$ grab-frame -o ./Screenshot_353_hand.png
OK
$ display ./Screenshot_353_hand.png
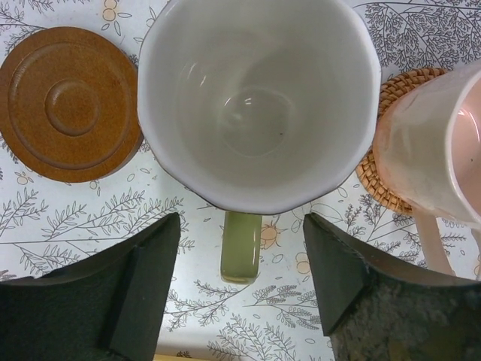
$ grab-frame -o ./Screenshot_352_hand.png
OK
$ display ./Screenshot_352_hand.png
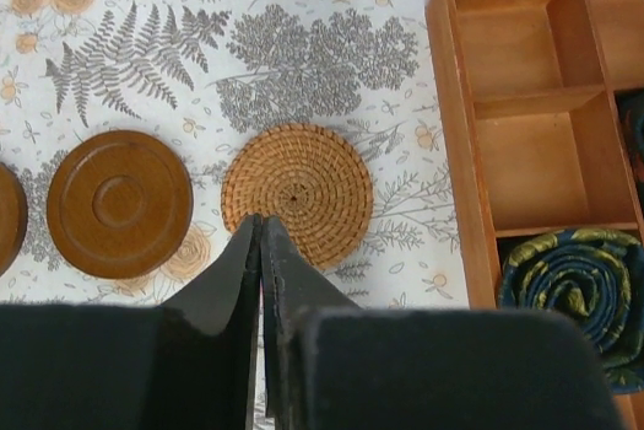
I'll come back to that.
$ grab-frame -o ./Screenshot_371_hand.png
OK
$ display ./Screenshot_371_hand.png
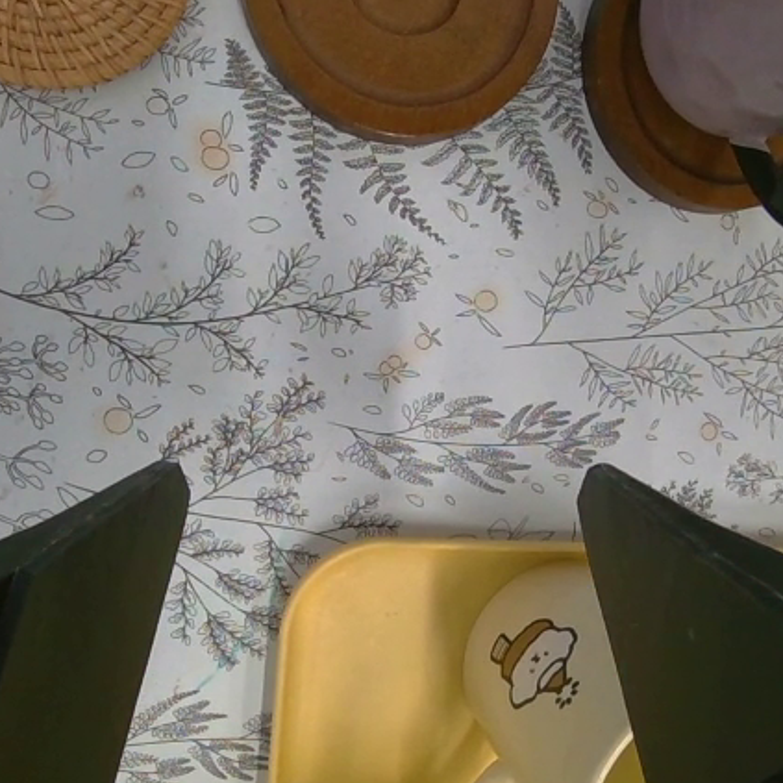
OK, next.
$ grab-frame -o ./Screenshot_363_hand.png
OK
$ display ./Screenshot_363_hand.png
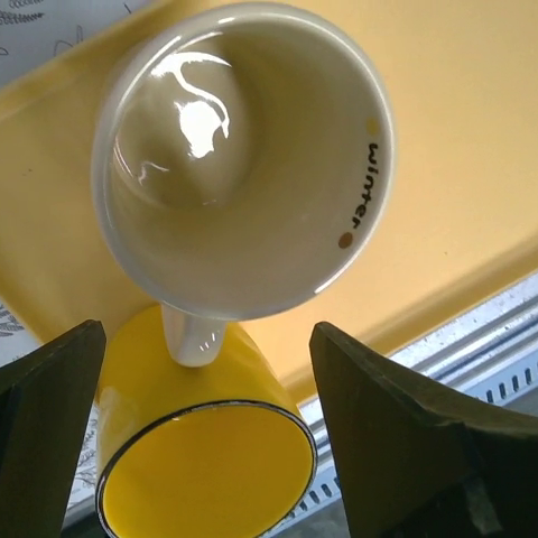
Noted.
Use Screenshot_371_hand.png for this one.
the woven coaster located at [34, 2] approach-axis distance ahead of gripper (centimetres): 15.0
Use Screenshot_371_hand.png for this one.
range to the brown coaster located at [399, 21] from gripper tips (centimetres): 17.1
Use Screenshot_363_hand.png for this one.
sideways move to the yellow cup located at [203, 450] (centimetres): 0.3 to the left
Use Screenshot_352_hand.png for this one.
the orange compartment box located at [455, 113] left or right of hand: right
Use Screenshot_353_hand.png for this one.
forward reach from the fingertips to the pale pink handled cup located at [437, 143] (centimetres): 1.5
